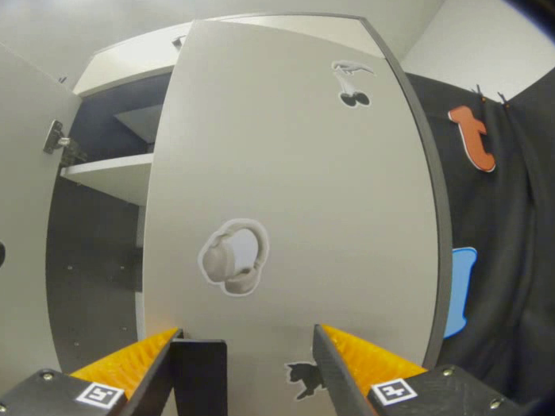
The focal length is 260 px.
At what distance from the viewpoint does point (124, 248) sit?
45.6cm

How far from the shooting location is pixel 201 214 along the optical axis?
164 millimetres

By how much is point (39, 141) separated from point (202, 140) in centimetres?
28.0

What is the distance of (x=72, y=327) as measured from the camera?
0.861 ft

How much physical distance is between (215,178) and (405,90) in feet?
0.879

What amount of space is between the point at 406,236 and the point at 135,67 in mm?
448

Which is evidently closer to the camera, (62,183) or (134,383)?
(134,383)

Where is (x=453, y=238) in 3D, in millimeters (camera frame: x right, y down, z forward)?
(504, 86, 595)

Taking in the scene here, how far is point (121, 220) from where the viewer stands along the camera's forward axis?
0.454m

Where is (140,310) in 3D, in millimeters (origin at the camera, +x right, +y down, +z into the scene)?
(-302, 258, 465)

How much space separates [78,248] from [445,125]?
100.8 centimetres

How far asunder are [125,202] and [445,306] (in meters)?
0.579

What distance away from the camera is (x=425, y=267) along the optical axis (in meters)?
0.202

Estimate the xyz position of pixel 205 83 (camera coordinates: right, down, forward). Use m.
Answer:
(-0.059, -0.124, 0.192)

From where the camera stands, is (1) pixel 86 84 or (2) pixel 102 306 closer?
(1) pixel 86 84

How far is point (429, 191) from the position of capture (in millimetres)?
223

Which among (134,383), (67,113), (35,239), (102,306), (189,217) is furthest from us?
(102,306)

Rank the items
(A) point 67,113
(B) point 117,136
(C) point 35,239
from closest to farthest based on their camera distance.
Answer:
(C) point 35,239 < (A) point 67,113 < (B) point 117,136

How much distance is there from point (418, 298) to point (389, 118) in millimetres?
201

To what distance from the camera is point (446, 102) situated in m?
0.687

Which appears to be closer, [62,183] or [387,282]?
[387,282]

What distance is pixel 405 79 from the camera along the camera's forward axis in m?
0.267

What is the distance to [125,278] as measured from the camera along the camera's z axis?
44.2 cm
